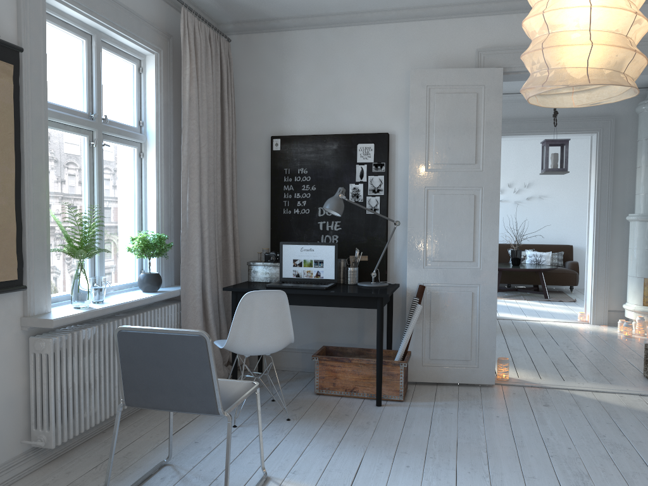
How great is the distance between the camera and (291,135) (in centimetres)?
454

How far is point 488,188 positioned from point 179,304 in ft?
7.79

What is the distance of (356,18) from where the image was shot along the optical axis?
4289mm

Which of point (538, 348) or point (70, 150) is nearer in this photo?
point (70, 150)

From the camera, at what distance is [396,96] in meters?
4.32

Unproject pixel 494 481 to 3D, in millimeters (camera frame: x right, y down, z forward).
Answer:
(808, 1083, 2658)

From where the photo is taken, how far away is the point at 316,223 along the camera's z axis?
447 cm

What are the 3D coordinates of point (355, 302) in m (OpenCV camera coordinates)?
(0.21, 0.33, 3.74)

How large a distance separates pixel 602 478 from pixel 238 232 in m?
3.01

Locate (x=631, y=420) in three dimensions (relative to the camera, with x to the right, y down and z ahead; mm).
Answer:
(1925, 1046, 3509)

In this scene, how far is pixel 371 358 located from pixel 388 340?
19cm

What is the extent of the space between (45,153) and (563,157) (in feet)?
14.6

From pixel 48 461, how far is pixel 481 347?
292cm

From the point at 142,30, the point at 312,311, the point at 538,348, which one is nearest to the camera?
the point at 142,30

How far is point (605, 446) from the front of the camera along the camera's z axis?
10.2 feet

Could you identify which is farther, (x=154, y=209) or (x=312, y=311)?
(x=312, y=311)

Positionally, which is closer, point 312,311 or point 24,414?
point 24,414

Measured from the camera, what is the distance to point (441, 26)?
13.8 ft

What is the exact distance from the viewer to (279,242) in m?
4.55

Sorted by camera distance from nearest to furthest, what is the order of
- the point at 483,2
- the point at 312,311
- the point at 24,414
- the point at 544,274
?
1. the point at 24,414
2. the point at 483,2
3. the point at 312,311
4. the point at 544,274

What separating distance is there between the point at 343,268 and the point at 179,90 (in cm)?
180

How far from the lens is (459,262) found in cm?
416

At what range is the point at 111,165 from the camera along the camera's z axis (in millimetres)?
3571
